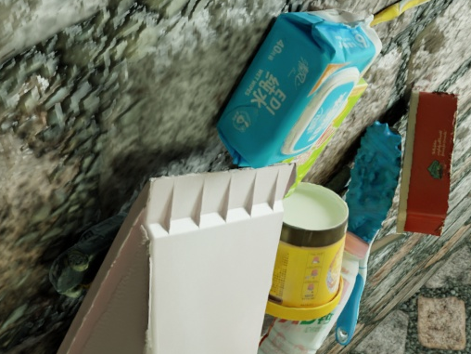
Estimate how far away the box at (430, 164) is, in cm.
105.3
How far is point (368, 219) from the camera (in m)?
1.064
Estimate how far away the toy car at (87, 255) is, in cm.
66.4
